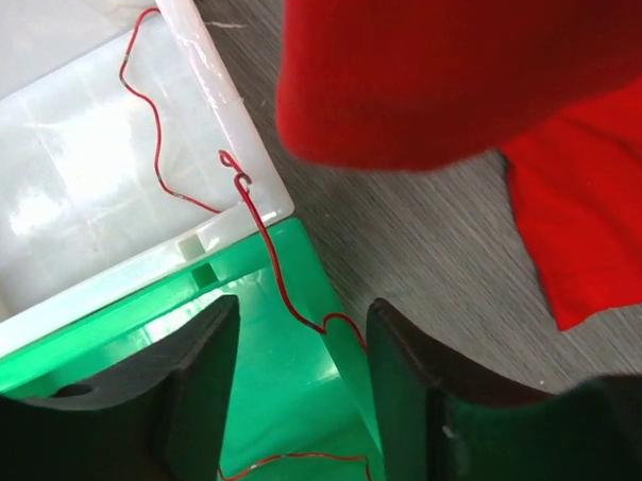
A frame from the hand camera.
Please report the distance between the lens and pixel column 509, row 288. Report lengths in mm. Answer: 227 millimeters from the camera.
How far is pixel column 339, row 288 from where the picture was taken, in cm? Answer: 22.7 centimeters.
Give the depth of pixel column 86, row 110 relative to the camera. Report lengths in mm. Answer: 216 millimeters.
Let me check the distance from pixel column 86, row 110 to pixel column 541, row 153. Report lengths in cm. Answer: Somewhere around 21.3 centimeters.
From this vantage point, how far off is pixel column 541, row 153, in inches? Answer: 8.3 inches.
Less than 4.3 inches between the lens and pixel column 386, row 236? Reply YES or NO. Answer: NO
